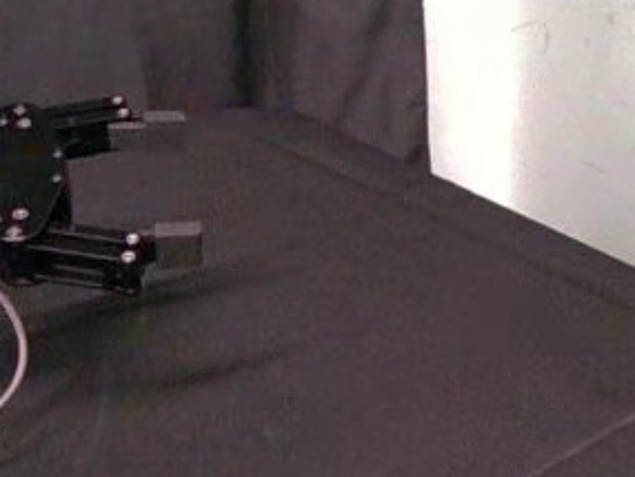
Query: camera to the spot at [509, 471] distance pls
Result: 350 millimetres
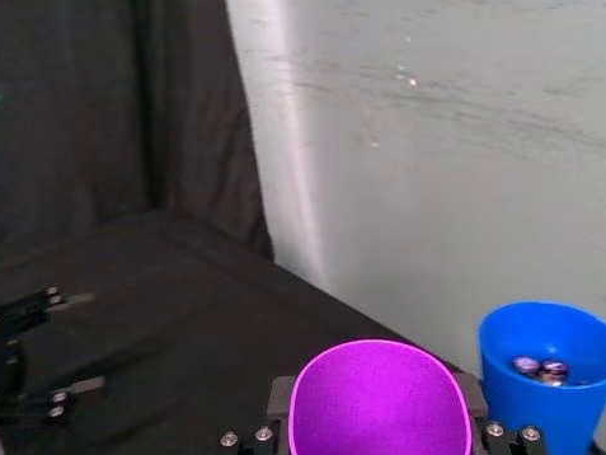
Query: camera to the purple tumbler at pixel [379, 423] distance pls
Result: 167 millimetres
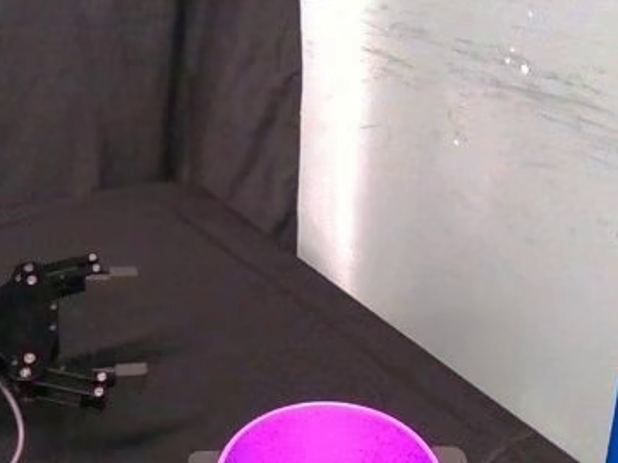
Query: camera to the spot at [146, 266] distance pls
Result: 699 millimetres
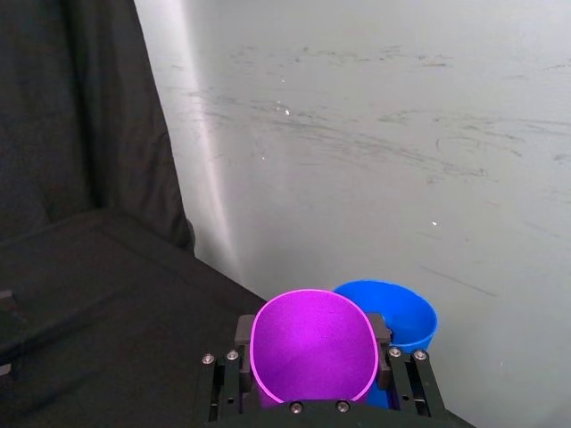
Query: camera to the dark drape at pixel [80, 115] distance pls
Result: 714 millimetres
